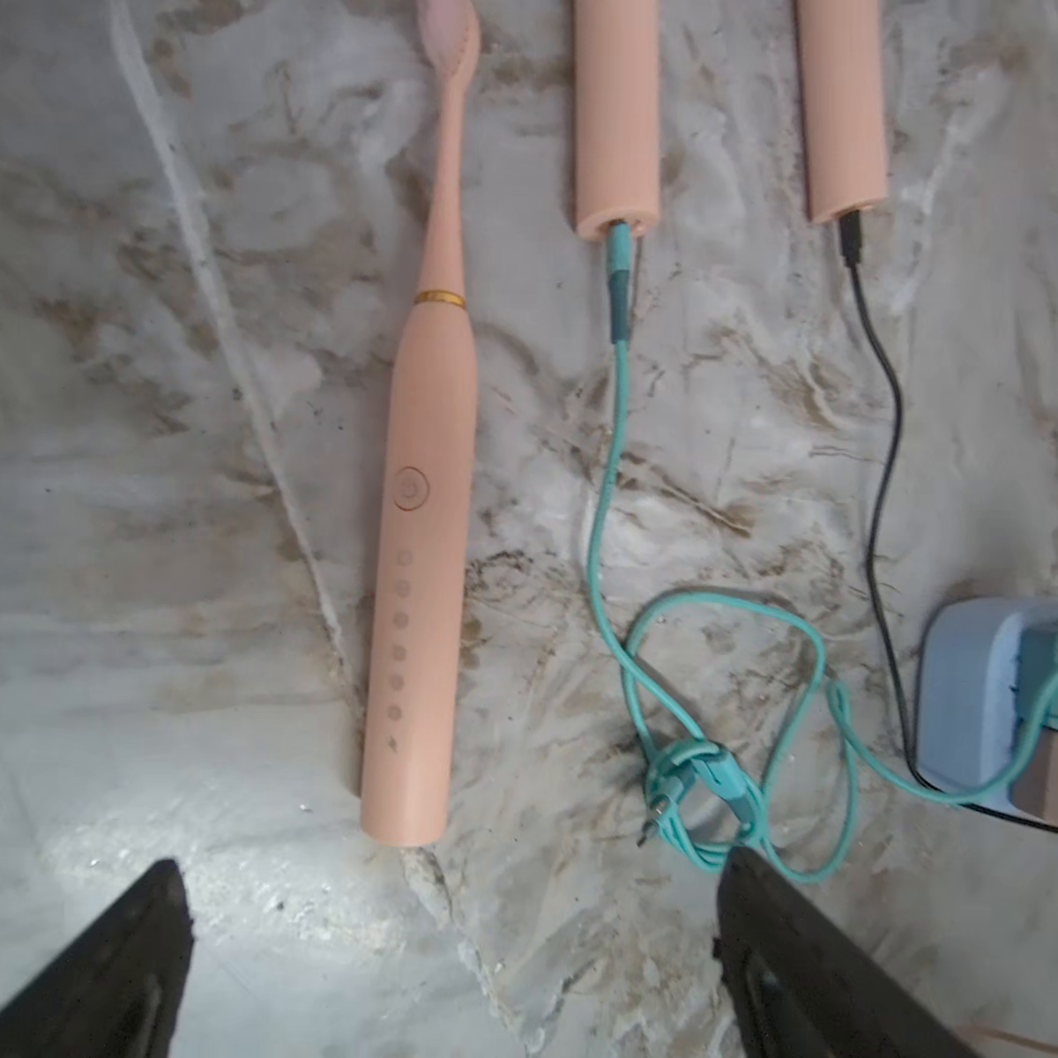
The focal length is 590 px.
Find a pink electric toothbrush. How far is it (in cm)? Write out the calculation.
Location: (433, 391)
Endpoints: (389, 419), (474, 426)
Apparent size = sqrt((474 - 389)**2 + (426 - 419)**2) = 85 px
True size ~ 2.3 cm
Depth = focal length * true size / apparent size = 590 * 2.3 / 85 = 16.0 cm
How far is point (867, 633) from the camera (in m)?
0.278
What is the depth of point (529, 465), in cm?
18.9
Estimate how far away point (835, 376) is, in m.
0.253
